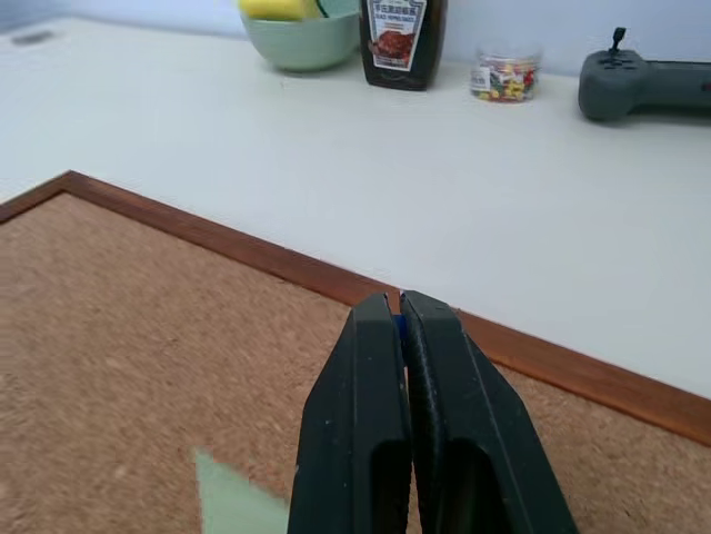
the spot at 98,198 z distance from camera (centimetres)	26.5
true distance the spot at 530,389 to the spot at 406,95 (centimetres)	32.3
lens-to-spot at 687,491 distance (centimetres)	12.8
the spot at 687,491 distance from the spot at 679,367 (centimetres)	5.8
